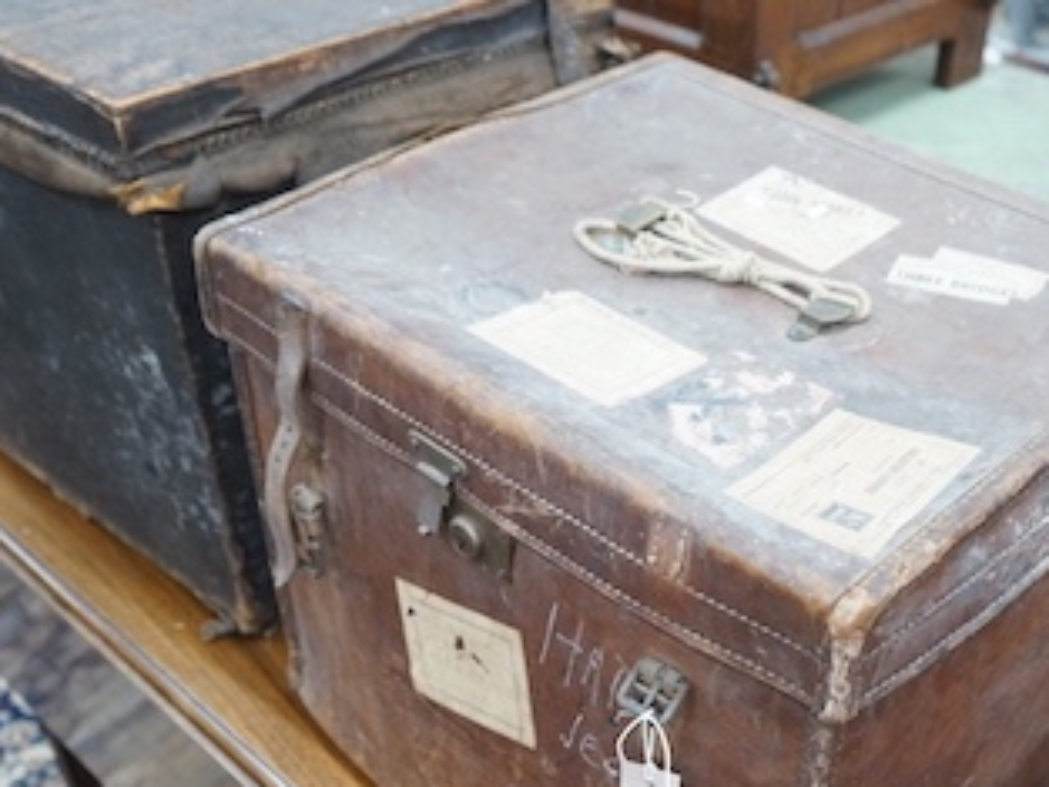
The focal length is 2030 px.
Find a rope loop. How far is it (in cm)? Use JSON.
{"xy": [718, 262], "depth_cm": 147.2}
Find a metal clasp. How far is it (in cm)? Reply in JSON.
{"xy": [454, 510], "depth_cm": 138.7}
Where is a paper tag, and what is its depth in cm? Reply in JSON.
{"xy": [852, 480], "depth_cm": 128.6}
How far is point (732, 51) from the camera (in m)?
2.330
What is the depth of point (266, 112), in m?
1.587
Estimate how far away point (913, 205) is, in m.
1.581
